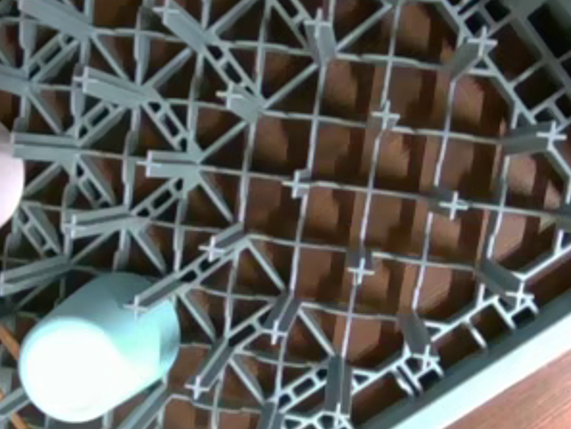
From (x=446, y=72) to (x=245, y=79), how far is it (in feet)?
0.39

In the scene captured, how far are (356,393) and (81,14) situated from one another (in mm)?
290

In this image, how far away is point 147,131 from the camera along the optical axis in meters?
0.40

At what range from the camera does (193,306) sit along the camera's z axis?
0.40 metres

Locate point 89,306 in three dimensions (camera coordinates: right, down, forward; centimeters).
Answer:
(-10.6, 5.0, 32.9)

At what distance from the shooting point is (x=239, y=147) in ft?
1.28

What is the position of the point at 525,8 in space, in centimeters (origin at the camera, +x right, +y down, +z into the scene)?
(13.0, -11.1, 35.4)

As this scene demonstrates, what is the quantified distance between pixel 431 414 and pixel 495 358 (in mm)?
51

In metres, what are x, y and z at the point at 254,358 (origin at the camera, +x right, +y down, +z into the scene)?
(-0.020, 0.093, 0.396)

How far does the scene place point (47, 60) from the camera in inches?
15.60

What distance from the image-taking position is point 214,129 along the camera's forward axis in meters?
0.39

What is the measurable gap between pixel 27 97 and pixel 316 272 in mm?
213

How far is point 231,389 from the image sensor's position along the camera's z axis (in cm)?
40.2

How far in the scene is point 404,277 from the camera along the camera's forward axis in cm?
38.8

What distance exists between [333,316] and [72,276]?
17.3 centimetres

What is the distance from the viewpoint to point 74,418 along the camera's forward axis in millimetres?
312

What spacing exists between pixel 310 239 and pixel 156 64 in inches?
5.71

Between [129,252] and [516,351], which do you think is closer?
[516,351]

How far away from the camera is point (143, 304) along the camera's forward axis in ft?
1.13
